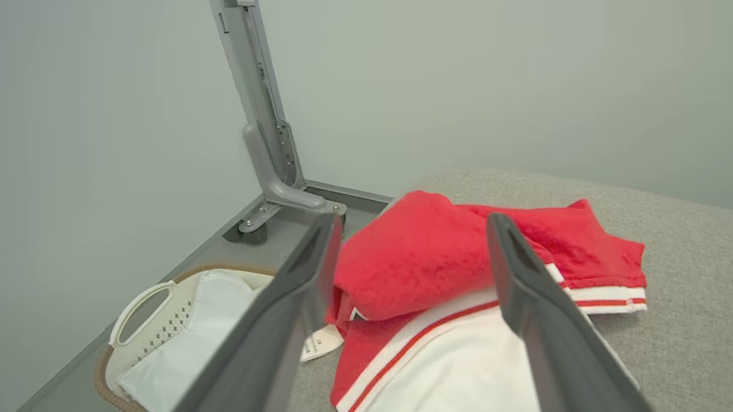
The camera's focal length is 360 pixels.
(1) whether the surface at (27, 131) is farther from the viewer than the surface at (528, 314)
True or false?
Solution: True.
(2) The surface at (263, 51) or the surface at (452, 394): which one is farther away from the camera?
Solution: The surface at (263, 51).
(3) Estimate the distance between the camera and the surface at (180, 114). Answer in millimetres.
Solution: Around 702 mm.
(4) The surface at (671, 77) vs the surface at (133, 228): is the first one nearer the camera? True or false?
Solution: True.
(5) The surface at (528, 314) from the surface at (671, 77), distance? Answer in millimetres.
Solution: Around 596 mm.
(6) What distance is there between the surface at (180, 114) and the surface at (263, 51)? Answer in millimetres.
Solution: Around 223 mm.
(7) Tell me the distance between the surface at (27, 131) and the surface at (452, 394). Answer in millimetres.
Solution: Around 634 mm.
